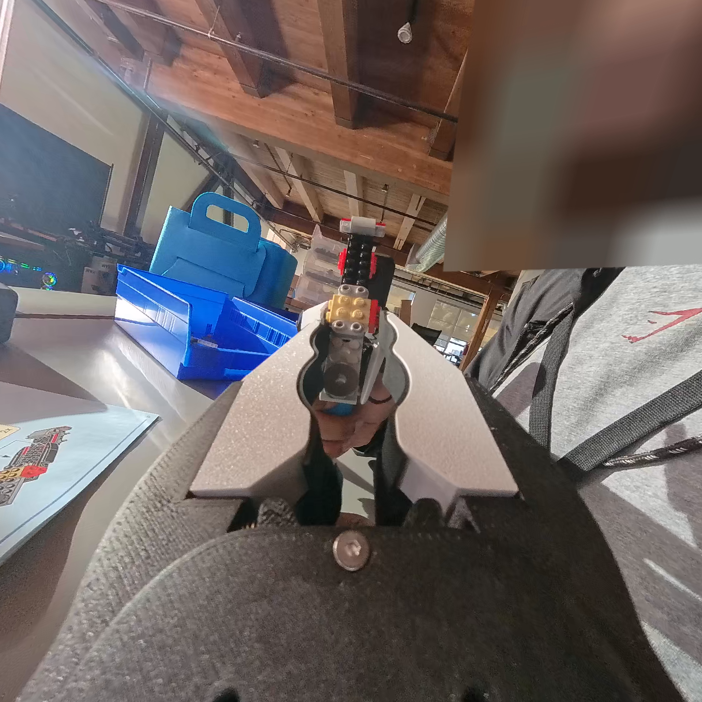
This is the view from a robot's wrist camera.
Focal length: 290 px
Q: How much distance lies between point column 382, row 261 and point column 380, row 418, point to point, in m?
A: 0.152
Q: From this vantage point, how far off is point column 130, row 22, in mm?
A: 3224
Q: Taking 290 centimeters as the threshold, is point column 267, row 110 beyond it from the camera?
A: Yep.
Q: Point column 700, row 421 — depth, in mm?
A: 170
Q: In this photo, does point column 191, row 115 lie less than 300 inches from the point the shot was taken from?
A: Yep.
